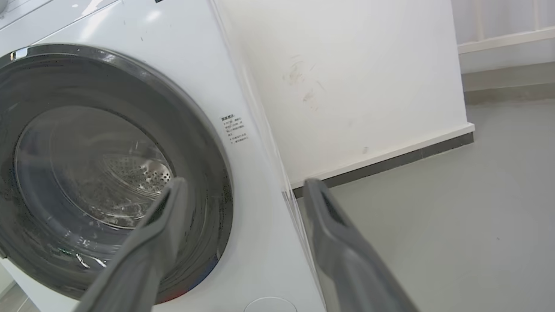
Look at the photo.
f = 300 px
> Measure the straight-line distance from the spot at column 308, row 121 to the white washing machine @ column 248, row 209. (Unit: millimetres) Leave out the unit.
636
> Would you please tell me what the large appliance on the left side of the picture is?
A washing machine
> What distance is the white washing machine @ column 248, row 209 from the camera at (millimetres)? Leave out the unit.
517
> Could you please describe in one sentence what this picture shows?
A gripper's two grey fingers are seen in front of a white front-loading washing machine, with a white wall and a grey floor to the right.
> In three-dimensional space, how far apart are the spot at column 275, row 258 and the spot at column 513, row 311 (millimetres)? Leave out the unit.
457
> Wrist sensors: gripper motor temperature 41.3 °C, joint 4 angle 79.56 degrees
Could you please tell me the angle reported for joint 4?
79.56 degrees
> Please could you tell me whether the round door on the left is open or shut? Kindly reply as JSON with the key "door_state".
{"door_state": "shut"}
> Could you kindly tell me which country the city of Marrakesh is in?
Morocco
